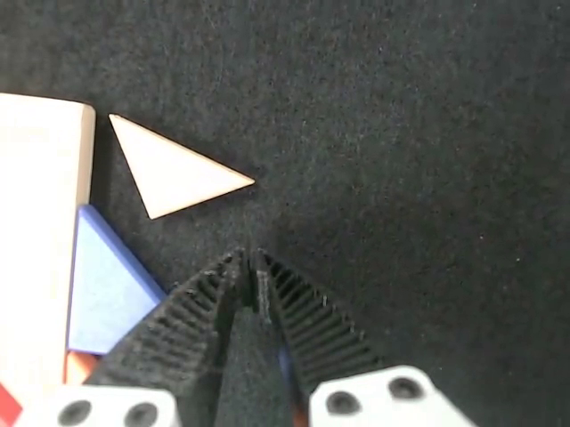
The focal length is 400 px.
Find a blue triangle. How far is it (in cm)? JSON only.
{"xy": [106, 286], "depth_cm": 13.2}
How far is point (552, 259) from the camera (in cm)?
13.7
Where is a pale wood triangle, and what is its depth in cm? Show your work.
Position in the image: (175, 169)
Edge pixels: (148, 217), (182, 146)
Size in the image = sqrt((182 - 148)^2 + (217 - 146)^2) = 79 px
Physical size: about 2.6 cm
Distance from the camera = focal length * physical size / size in the image = 400 * 2.6 / 79 = 13.2 cm
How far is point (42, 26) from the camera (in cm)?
13.3
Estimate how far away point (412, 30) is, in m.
0.132
